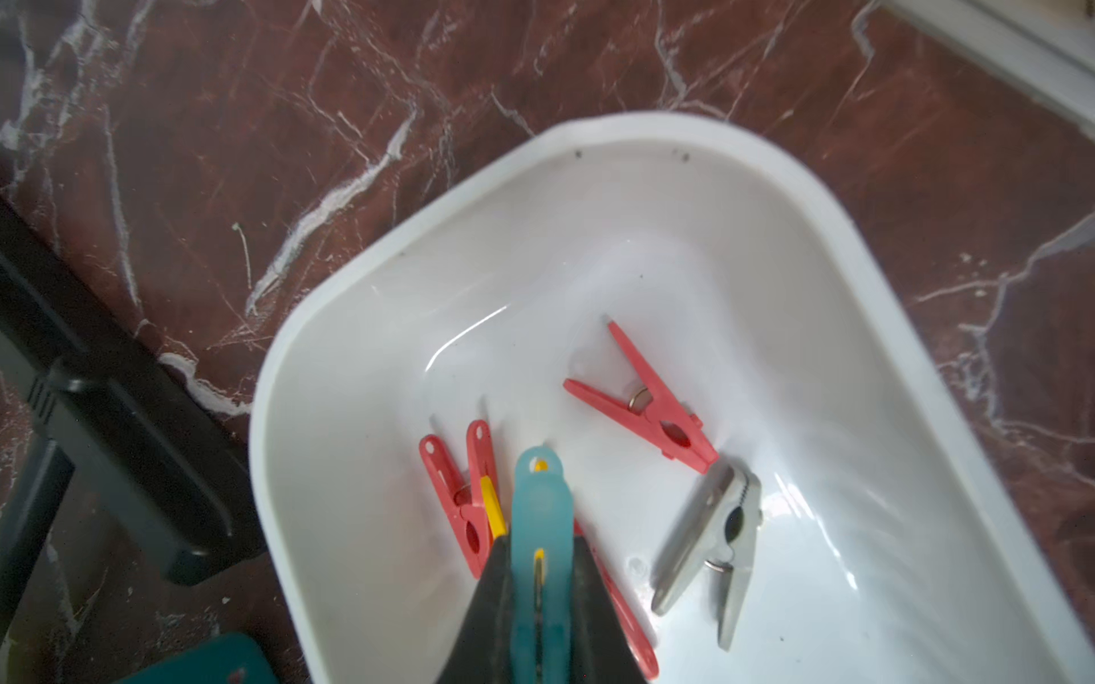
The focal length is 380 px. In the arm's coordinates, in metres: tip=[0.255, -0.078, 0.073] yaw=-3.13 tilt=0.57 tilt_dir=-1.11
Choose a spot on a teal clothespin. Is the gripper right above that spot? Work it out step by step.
Teal clothespin: pixel (543, 514)
Spot straight below the gripper: (540, 556)
Offset right in the picture ≈ 0.004 m
Offset up in the picture ≈ 0.015 m
Picture right, in the arm's axes = (cos(yaw), sin(yaw)) = (cos(-3.13), sin(-3.13)) = (-1.000, -0.012)
Picture up, in the arm's axes = (-sin(yaw), cos(yaw)) = (0.012, -1.000)
Move = offset right × picture right + offset up × picture up = 0.004 × (-1.000, -0.012) + 0.015 × (0.012, -1.000) = (-0.004, -0.015) m
Target = tip + move = (0.255, -0.078) + (-0.004, -0.015) = (0.251, -0.093) m
Length of the move = √((-0.004)² + (-0.015)²) = 0.016 m
Lined up (within 0.02 m)? 0.016 < 0.02, so yes
